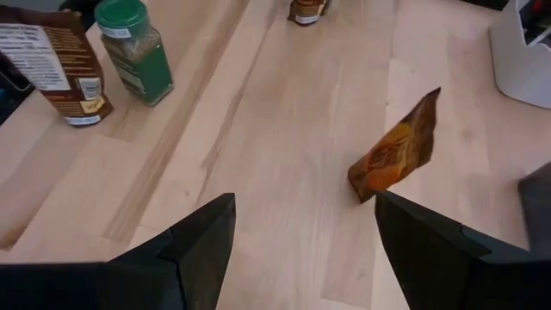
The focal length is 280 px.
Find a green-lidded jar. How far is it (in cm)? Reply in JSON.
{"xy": [131, 38], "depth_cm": 25.1}
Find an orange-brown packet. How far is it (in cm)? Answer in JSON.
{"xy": [400, 153], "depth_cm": 24.6}
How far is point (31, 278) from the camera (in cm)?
3.5
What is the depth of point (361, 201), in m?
0.303
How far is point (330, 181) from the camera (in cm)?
31.3
